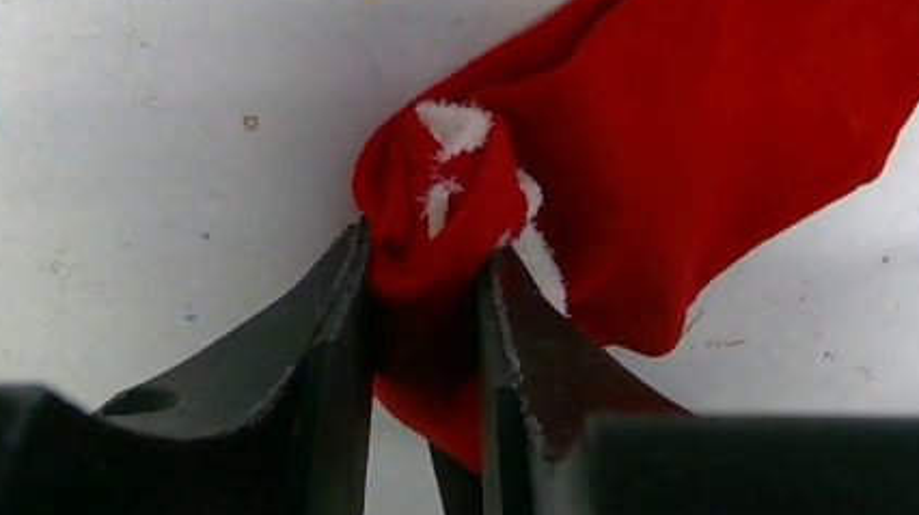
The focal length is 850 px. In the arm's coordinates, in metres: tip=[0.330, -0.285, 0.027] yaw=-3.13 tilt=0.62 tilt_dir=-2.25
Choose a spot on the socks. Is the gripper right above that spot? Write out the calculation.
Socks: pixel (728, 100)
Going straight down, the gripper lands at: (431, 247)
Gap right in the image ≈ 0.067 m
Gap up in the image ≈ 0.016 m
Image right, in the arm's axes = (cos(yaw), sin(yaw)) = (cos(-3.13), sin(-3.13)) = (-1.000, -0.012)
Image up, in the arm's axes = (-sin(yaw), cos(yaw)) = (0.012, -1.000)
Move = gap right × image right + gap up × image up = 0.067 × (-1.000, -0.012) + 0.016 × (0.012, -1.000) = (-0.067, -0.017) m
Goal = tip + move = (0.330, -0.285) + (-0.067, -0.017) = (0.263, -0.302) m
Distance to move = √((-0.067)² + (-0.017)²) = 0.069 m
Lined up (within 0.02 m)? 0.069 ≥ 0.02, so no
